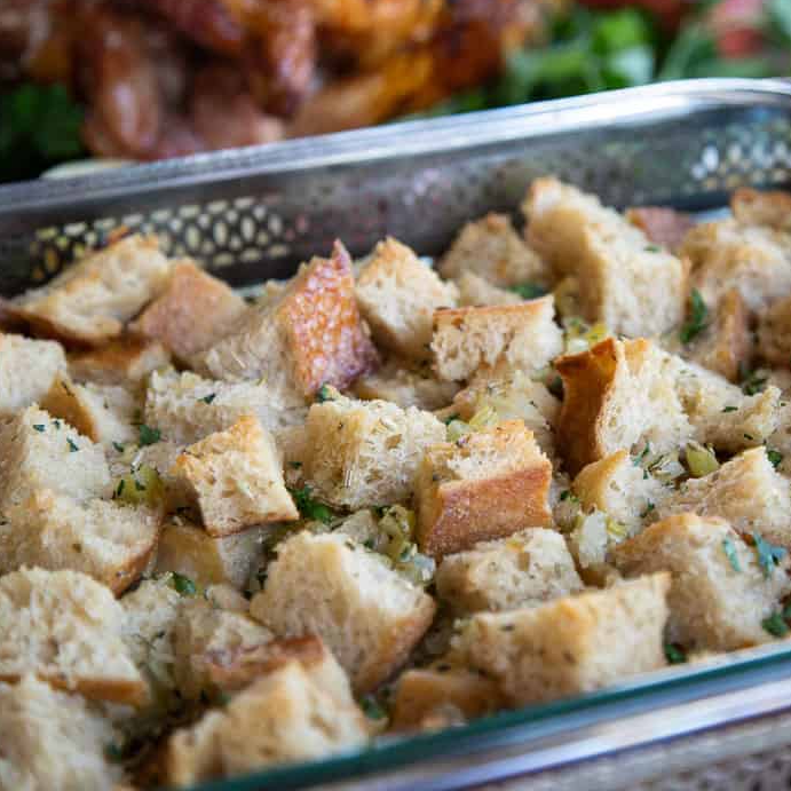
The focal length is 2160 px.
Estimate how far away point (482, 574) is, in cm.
43.1
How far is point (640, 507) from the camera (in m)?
0.464
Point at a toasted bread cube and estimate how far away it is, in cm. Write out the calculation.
Position in the image: (572, 641)
Edge pixels: (474, 664), (666, 617)
Size in the image = √((666 - 474)² + (664 - 617)²) = 198 px
Real size ≈ 3.7 cm
Distance = focal length · real size / size in the image = 2160 · 3.7 / 198 = 40.4 cm
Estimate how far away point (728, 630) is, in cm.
42.6
